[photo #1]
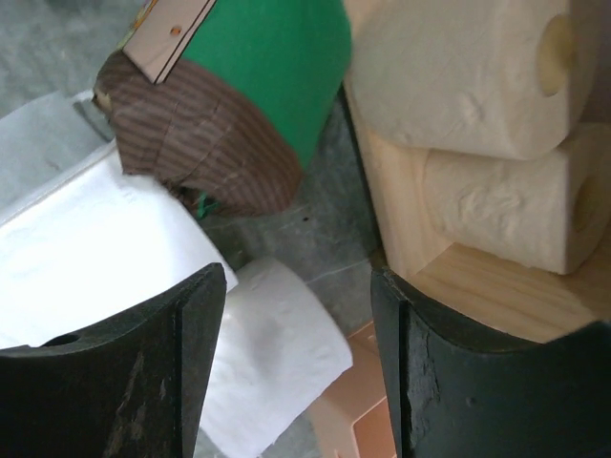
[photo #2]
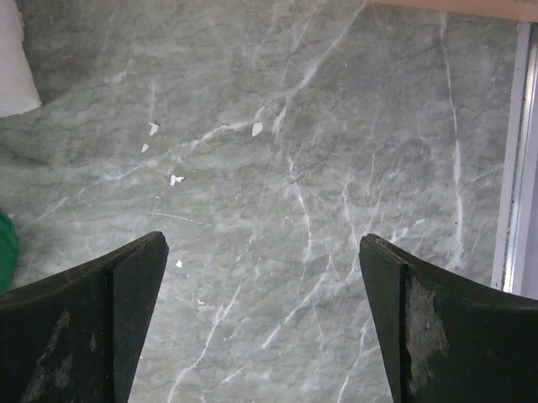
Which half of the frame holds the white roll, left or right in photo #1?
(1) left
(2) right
2
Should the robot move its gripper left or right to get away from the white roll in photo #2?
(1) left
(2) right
2
